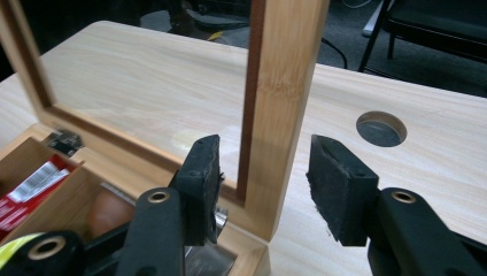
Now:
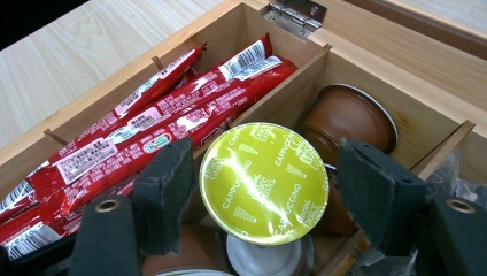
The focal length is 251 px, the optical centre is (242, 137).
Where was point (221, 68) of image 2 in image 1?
[12, 193]
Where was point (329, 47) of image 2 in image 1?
[83, 163]
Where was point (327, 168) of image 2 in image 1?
hidden
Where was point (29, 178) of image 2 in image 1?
out of view
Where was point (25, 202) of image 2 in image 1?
out of view
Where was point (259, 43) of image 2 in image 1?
[47, 164]
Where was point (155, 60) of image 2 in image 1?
out of view
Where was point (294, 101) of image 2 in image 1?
[73, 204]
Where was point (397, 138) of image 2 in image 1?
hidden
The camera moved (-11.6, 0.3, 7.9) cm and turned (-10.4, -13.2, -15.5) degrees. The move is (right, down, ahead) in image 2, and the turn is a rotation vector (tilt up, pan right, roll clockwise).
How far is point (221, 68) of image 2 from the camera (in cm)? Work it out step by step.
Same point in image 1: (12, 193)
Lens distortion: small
Without the rotation = (12, 193) rotated by (10.4, 13.2, 15.5) degrees = (101, 96)
Disparity in x = 101 - 221 = -120 px
Pixels from centre = 101 - 242 = -141 px
Depth = (focal length · move right - pixels from centre · move ahead) / disparity = (251 · (-11.6) - (-141) · 7.9) / (-120) = (-2911.6 - (-1113.9)) / (-120) = -1797.7 / (-120) = 15.0 cm
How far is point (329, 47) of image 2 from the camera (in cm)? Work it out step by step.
Same point in image 1: (83, 163)
Lens distortion: small
Without the rotation = (83, 163) rotated by (10.4, 13.2, 15.5) degrees = (158, 85)
Disparity in x = 158 - 329 = -171 px
Pixels from centre = 158 - 242 = -84 px
Depth = (focal length · move right - pixels from centre · move ahead) / disparity = (251 · (-11.6) - (-84) · 7.9) / (-171) = (-2911.6 - (-663.6)) / (-171) = -2248 / (-171) = 13.1 cm
